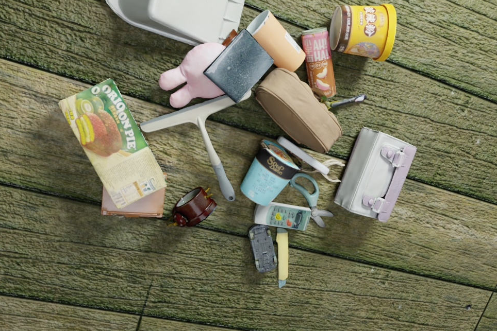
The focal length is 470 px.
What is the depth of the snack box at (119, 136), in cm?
95.1
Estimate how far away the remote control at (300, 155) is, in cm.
106.9
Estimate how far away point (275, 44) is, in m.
0.947
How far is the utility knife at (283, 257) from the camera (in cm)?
117.4
